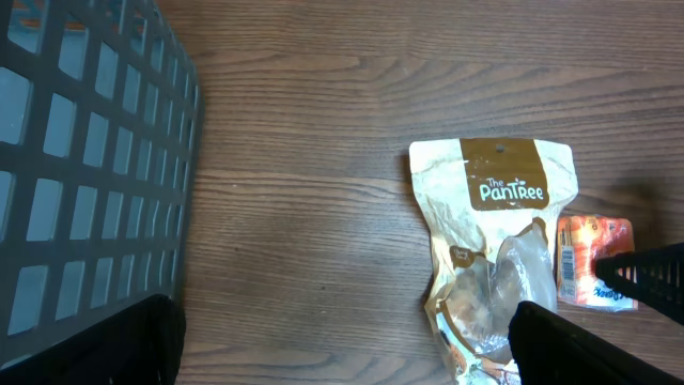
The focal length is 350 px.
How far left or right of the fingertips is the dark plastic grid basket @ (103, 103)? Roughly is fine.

12 centimetres left

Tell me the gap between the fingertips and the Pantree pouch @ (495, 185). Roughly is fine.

~23 centimetres

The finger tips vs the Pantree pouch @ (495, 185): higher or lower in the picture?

Lower

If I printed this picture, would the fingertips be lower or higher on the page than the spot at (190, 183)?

Lower

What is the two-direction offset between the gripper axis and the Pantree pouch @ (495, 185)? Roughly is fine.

12 centimetres right, 5 centimetres down

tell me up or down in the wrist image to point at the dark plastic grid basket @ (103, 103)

Up

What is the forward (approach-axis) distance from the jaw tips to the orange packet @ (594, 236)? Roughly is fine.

~18 centimetres

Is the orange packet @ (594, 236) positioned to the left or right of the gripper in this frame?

Right

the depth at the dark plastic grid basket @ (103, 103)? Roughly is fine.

~18 centimetres

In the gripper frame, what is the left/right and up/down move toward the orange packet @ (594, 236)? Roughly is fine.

21 centimetres right, 9 centimetres down

